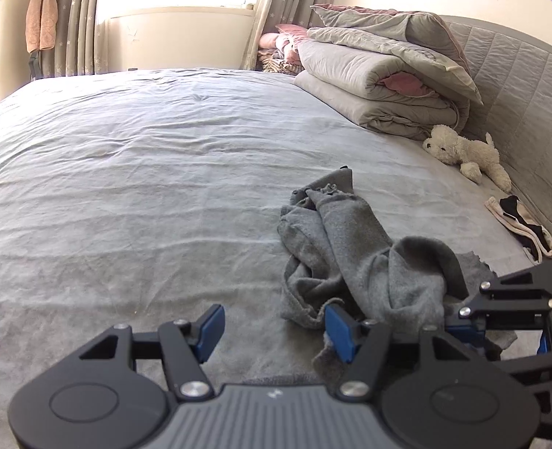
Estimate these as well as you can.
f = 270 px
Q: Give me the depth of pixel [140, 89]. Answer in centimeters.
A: Roughly 76.6 cm.
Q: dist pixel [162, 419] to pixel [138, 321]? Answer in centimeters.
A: Roughly 16.4 cm.
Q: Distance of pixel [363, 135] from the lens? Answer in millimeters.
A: Roughly 669 mm.
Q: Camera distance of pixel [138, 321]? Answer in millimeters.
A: Roughly 183 mm.
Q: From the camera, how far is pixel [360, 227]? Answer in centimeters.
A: Roughly 23.3 cm.
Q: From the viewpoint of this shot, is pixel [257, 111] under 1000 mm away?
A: Yes.
